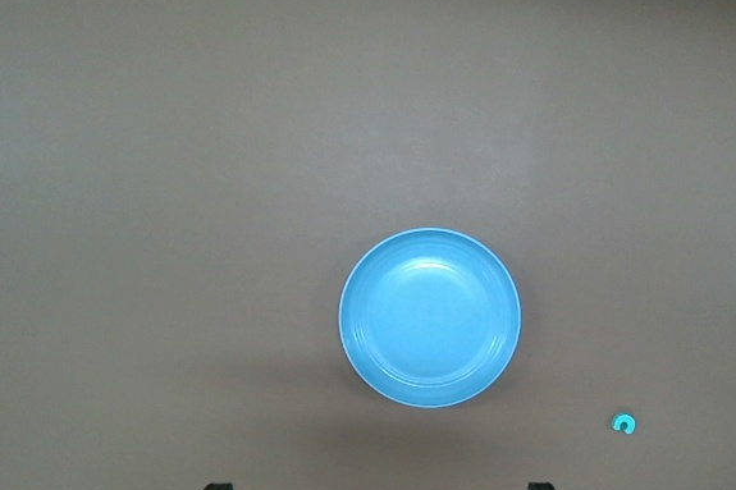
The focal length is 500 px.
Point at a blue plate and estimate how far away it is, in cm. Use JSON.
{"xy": [430, 303], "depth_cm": 55.8}
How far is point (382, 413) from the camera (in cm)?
57.7
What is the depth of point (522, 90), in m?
0.54
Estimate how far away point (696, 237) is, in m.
0.56
